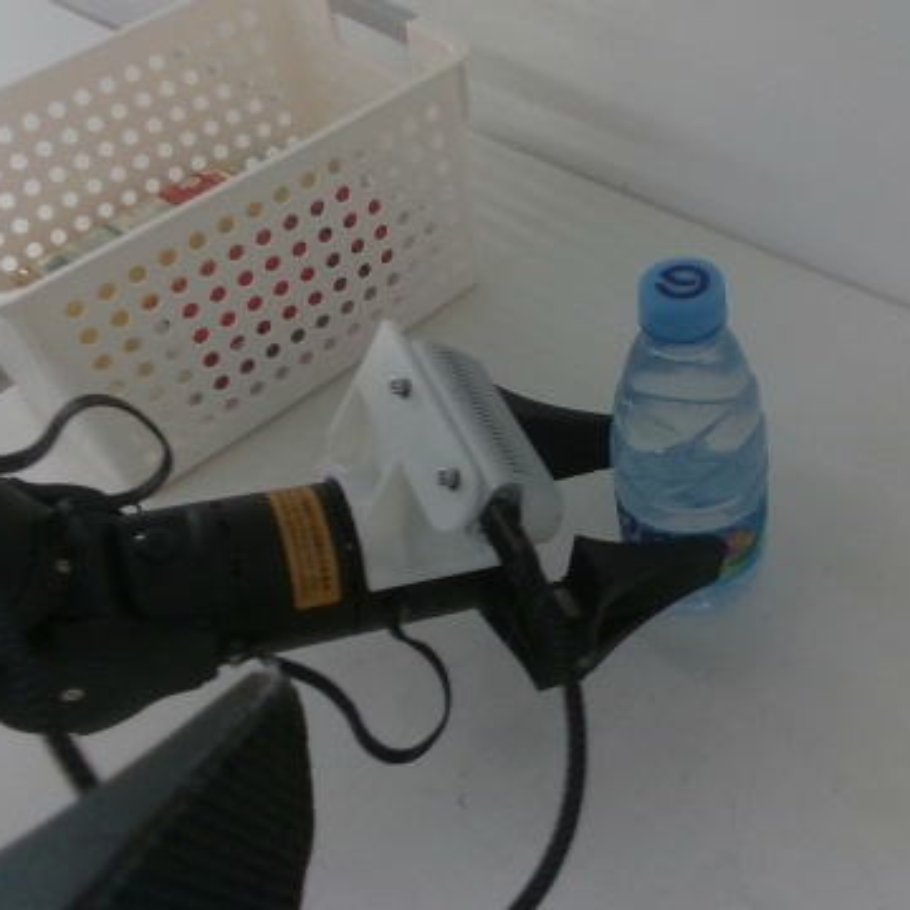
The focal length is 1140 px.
Input: Compute the distance between the fingertips and the bottle located at (686, 415).
A: 30.4cm
B: 13.9cm
C: 66.5cm
D: 6.4cm
Output: A
